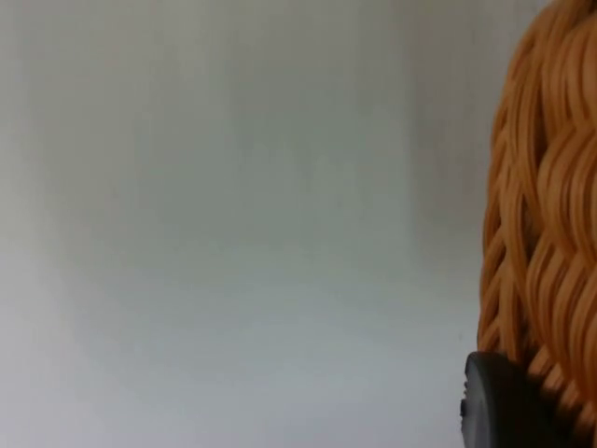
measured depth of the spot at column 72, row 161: 21.8 centimetres
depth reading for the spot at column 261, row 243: 25.0 centimetres
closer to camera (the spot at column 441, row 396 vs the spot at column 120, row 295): the spot at column 120, row 295
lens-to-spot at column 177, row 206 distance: 23.5 centimetres
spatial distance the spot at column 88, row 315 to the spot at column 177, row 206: 5.7 centimetres
